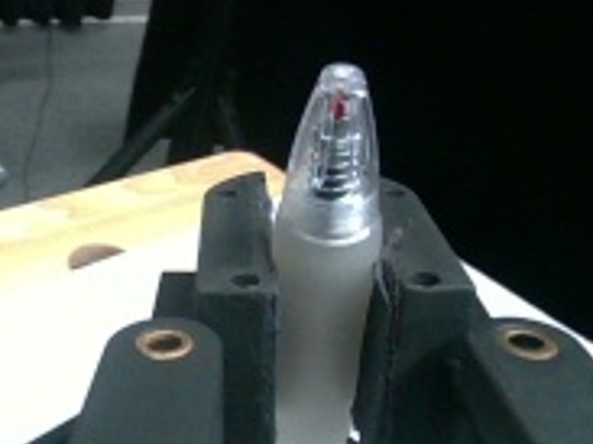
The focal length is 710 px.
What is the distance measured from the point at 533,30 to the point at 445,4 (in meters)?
0.155

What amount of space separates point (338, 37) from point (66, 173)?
754 mm

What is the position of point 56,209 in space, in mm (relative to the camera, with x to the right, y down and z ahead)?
(-180, -10, 512)

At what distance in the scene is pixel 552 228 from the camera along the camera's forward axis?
115.7cm

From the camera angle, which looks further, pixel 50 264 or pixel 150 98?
pixel 150 98

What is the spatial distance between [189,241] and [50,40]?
81.34 inches

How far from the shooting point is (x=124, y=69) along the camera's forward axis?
7.551 ft

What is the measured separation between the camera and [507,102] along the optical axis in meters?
1.161

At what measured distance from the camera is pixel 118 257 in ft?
1.498

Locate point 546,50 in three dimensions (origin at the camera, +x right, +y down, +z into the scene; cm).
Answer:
(38.1, -26.5, 111.4)

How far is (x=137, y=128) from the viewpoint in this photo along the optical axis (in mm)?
1557

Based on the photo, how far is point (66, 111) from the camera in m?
1.926

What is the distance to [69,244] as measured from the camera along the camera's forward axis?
48.1cm

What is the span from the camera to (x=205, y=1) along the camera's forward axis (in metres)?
1.444

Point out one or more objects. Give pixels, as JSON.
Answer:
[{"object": "frosted clear-tipped pen", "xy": [325, 309]}]

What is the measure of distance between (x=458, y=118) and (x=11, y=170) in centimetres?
101.4

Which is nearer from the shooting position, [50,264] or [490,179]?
[50,264]

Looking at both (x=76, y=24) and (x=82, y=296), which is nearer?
(x=82, y=296)
